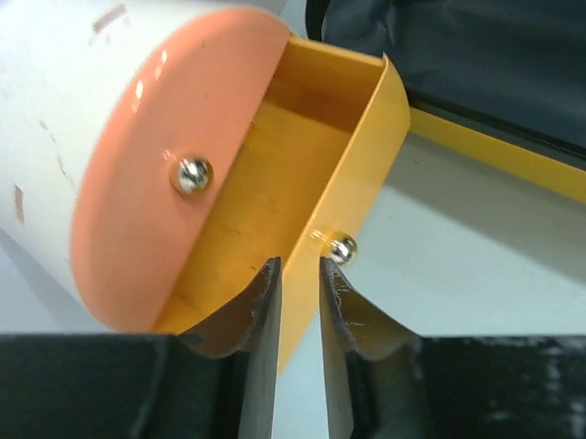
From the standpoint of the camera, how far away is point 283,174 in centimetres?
31.1

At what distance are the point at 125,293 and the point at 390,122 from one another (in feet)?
0.63

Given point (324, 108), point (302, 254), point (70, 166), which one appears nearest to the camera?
point (70, 166)

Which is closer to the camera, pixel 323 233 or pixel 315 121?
pixel 323 233

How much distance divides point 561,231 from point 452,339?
0.34m

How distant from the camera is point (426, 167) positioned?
0.36 metres

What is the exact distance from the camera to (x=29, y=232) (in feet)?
0.70

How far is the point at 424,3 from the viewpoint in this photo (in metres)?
0.36

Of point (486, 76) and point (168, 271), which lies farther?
point (486, 76)

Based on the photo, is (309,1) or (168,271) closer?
(168,271)

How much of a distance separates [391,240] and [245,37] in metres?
0.23

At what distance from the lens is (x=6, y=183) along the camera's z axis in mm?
218

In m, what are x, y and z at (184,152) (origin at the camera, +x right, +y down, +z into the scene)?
(-0.060, -0.037, 0.214)

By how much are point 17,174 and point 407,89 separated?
0.795ft

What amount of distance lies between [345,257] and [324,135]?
0.363ft

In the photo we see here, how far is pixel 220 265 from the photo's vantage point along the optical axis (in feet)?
1.04

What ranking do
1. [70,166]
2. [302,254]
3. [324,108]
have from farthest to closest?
[324,108]
[302,254]
[70,166]

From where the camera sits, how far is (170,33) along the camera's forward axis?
0.19 meters

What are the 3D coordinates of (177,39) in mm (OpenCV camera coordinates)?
(-57, -89, 191)

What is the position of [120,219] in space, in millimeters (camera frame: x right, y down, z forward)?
(-88, 0, 198)

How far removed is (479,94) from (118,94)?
30.3 centimetres

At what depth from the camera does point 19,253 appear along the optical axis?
0.35 meters

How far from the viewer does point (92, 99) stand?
19.0 centimetres
